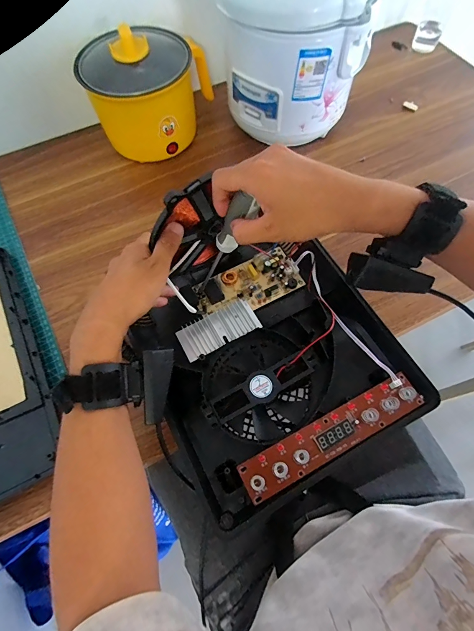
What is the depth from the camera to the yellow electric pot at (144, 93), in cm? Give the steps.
Edges: (74, 77), (210, 77)
Physical size parallel to the image plane ≈ 22.3 cm
Size in pixels = 210 - 74 = 136 px
Focal length ≈ 320 px
Depth = focal length * physical size / size in pixels = 320 * 22.3 / 136 = 52.5 cm
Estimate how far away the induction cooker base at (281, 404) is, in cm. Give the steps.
Edges: (184, 240), (337, 471)
Physical size parallel to the image plane ≈ 33.8 cm
Size in pixels = sqrt((337 - 184)^2 + (471 - 240)^2) = 277 px
Depth = focal length * physical size / size in pixels = 320 * 33.8 / 277 = 39.0 cm
